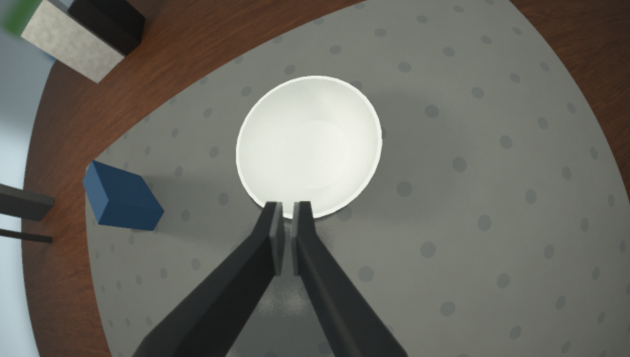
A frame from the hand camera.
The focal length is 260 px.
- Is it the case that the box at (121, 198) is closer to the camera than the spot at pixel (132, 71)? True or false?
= True
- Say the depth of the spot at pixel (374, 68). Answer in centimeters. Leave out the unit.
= 24.7
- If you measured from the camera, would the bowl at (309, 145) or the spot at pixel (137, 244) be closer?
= bowl at (309, 145)
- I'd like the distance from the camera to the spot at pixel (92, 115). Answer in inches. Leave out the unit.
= 63.7
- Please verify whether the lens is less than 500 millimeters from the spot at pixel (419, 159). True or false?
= True
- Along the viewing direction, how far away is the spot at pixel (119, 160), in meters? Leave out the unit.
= 0.328
